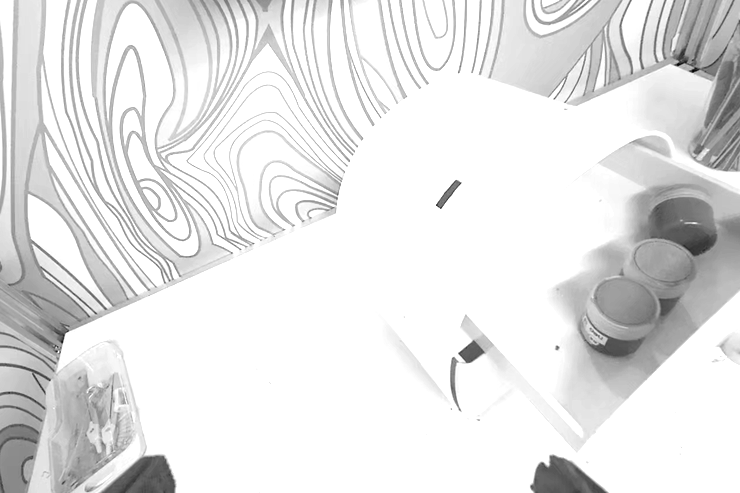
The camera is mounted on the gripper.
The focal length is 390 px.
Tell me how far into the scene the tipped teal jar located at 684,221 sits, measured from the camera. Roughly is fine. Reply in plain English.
Somewhere near 0.26 m.
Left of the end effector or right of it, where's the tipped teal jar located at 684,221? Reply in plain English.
Should be right.
